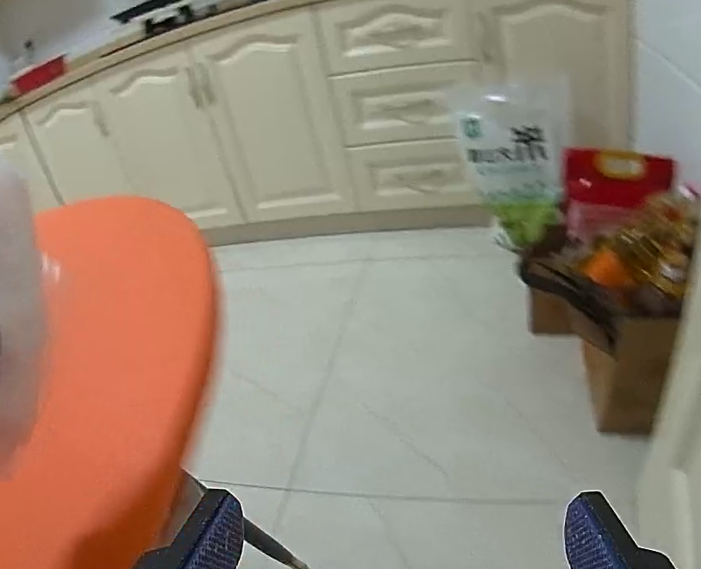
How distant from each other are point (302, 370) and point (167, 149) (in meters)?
0.967

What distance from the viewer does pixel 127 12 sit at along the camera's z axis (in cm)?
158.8

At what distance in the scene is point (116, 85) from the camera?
5.284ft

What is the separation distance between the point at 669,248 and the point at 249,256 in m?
1.303

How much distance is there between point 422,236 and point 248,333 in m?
0.605

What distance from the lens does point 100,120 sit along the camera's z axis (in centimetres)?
170.2

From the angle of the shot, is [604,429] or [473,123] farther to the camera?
[473,123]

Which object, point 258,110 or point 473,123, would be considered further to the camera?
point 258,110

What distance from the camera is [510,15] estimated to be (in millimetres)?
1198

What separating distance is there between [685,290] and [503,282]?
0.642m

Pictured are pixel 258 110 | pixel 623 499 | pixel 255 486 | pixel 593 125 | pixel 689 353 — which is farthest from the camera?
pixel 258 110

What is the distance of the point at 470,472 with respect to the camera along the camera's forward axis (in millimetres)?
924

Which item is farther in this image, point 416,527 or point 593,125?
point 593,125

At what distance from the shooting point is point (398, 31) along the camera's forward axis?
51.59 inches

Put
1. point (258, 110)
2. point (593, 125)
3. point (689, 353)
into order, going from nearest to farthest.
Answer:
point (689, 353) → point (593, 125) → point (258, 110)

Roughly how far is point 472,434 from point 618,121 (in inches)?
36.54

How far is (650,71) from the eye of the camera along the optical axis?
1.038 metres

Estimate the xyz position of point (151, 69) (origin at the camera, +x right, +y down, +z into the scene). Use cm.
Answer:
(-65.3, -71.3, 155.5)

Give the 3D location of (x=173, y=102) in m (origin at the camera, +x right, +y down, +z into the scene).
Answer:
(-0.580, -0.605, 1.608)

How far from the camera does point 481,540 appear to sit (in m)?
0.805

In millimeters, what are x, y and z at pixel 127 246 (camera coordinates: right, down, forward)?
(-142, -27, 319)

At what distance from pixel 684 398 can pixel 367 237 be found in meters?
1.232

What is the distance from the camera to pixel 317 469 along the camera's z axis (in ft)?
3.301
